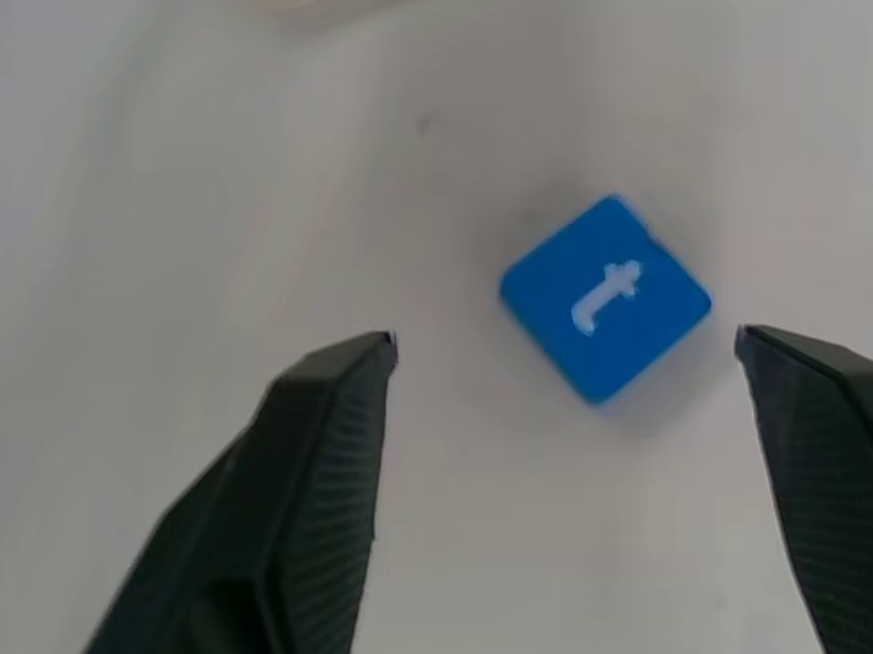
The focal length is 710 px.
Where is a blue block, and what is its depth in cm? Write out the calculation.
Location: (602, 295)
Edges: (554, 236), (655, 358)
Size in the image = √((655 - 554)² + (358 - 236)²) = 158 px
Real size ≈ 3.4 cm
Distance from the camera = focal length × real size / size in the image = 710 × 3.4 / 158 = 15.3 cm
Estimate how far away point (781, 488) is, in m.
0.090
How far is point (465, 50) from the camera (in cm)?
19.0
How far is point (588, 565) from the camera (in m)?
0.146
